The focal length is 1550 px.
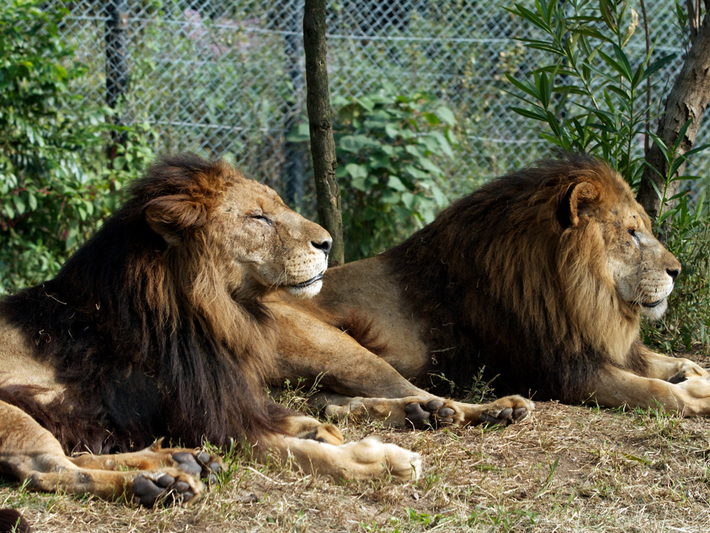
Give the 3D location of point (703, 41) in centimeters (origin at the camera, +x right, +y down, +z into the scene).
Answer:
(219, -141, 974)

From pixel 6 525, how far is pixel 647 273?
3998 millimetres

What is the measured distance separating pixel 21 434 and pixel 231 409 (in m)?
0.96

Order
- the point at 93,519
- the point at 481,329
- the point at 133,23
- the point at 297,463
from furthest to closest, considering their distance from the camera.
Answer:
the point at 133,23 > the point at 481,329 > the point at 297,463 > the point at 93,519

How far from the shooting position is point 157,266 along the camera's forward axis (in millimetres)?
6064

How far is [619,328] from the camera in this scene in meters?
7.69

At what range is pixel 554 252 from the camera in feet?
25.0

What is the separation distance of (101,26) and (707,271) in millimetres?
6608

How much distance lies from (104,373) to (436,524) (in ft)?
5.08

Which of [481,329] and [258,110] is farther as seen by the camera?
[258,110]

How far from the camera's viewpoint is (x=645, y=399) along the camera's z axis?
738 centimetres

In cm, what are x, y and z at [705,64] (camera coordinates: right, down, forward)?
(220, -126, 971)

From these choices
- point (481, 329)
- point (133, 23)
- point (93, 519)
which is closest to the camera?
point (93, 519)

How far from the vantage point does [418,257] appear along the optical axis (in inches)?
334

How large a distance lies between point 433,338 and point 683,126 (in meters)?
2.43

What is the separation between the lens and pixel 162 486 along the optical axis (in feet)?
17.0

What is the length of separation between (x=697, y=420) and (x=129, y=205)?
9.19 feet

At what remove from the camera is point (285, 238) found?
21.2 ft

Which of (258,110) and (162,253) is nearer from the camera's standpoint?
(162,253)

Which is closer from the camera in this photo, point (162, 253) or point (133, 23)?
point (162, 253)

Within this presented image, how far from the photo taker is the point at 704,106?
32.7 ft

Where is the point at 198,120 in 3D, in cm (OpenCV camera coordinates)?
(-150, -140, 1489)

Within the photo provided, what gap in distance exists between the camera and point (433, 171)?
1448cm
